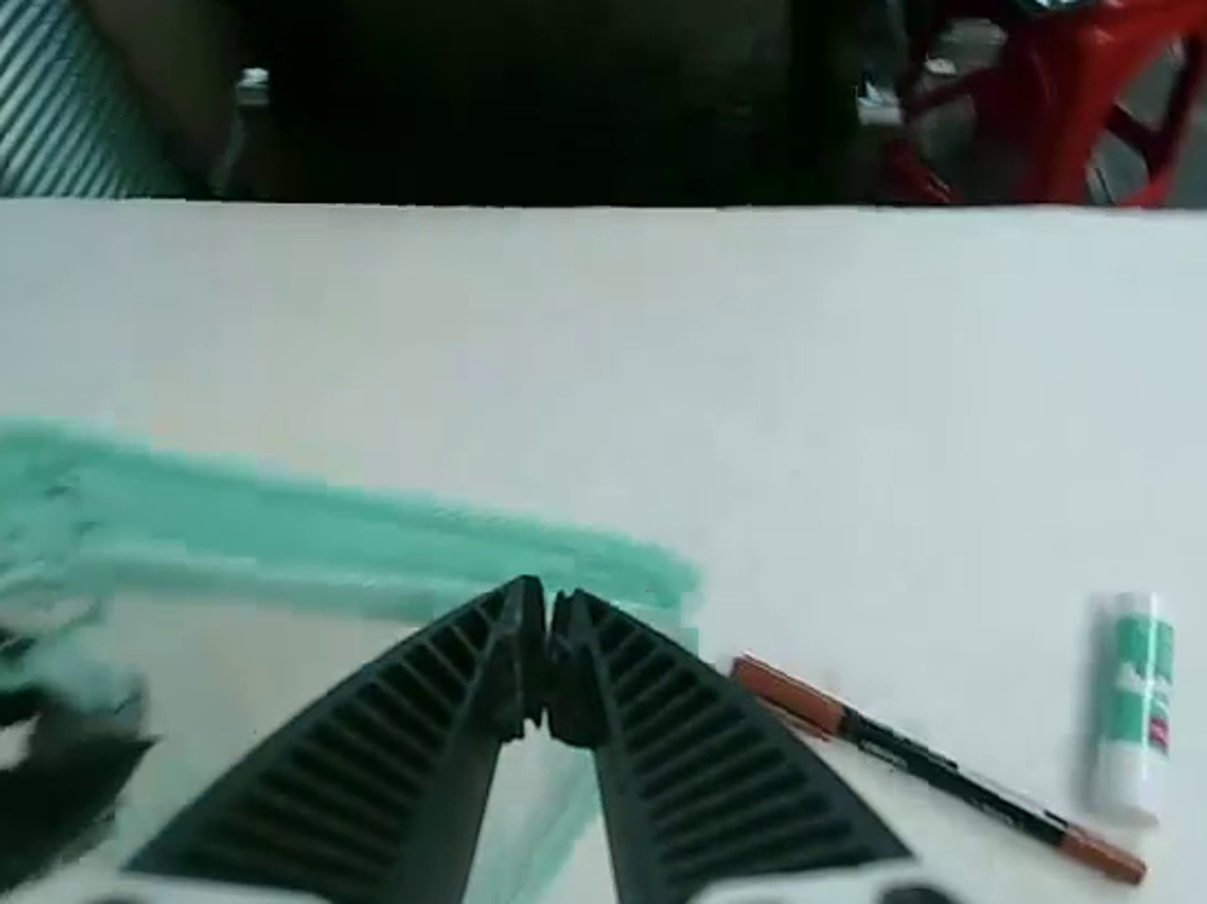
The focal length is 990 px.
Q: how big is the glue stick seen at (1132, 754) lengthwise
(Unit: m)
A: 0.081 metres
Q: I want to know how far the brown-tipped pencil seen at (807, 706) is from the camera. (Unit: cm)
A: 33.4 centimetres
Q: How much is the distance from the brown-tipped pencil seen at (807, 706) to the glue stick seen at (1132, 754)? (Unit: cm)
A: 10.3 centimetres
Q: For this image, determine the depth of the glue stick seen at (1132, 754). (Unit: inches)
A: 12.7 inches
